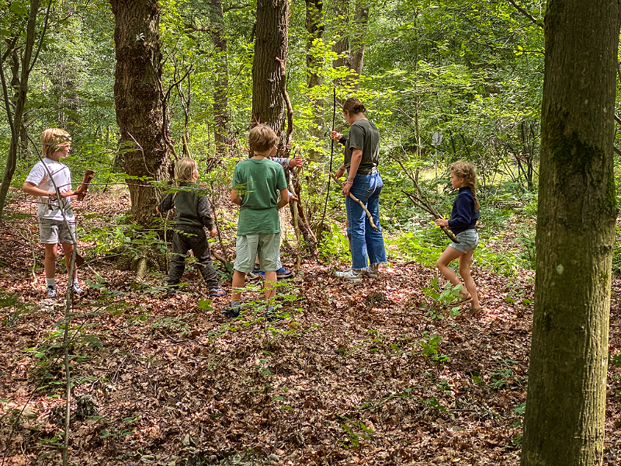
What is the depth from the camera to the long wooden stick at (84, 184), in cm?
453.9
